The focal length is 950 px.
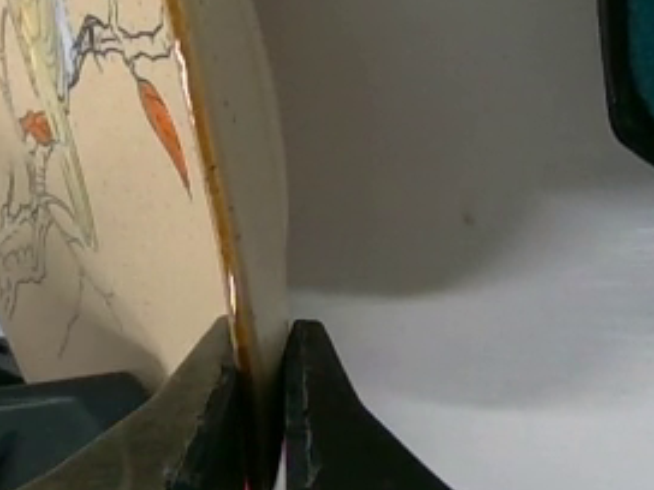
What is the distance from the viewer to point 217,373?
0.12 m

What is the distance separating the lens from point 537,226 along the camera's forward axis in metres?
0.16

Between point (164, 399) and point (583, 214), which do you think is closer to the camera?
point (164, 399)

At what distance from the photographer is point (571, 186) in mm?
149

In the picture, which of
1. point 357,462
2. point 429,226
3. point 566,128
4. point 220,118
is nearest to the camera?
point 357,462

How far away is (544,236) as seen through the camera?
0.16 meters

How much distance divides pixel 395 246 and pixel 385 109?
0.110 feet

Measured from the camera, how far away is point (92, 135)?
191mm

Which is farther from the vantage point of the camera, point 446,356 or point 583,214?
point 446,356

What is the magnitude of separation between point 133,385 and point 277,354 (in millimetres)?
86

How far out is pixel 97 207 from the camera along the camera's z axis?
20.2 cm

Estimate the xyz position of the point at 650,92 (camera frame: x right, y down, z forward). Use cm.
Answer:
(3.5, -1.7, 10.3)

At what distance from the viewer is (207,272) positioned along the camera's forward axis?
6.95 inches

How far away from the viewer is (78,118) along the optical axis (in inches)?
7.60

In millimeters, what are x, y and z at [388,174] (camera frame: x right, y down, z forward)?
(12, -13, 179)

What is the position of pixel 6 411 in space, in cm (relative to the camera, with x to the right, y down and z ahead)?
(-7.0, 3.7, 20.6)

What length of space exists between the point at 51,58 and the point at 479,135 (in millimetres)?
92

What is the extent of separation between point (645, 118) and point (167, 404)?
0.201 feet

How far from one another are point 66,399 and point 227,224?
0.323ft

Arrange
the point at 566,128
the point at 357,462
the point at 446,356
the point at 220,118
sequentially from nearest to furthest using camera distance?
the point at 357,462 < the point at 220,118 < the point at 566,128 < the point at 446,356

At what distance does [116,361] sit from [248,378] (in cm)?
10.5

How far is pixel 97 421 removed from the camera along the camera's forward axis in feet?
0.66

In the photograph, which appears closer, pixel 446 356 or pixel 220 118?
pixel 220 118
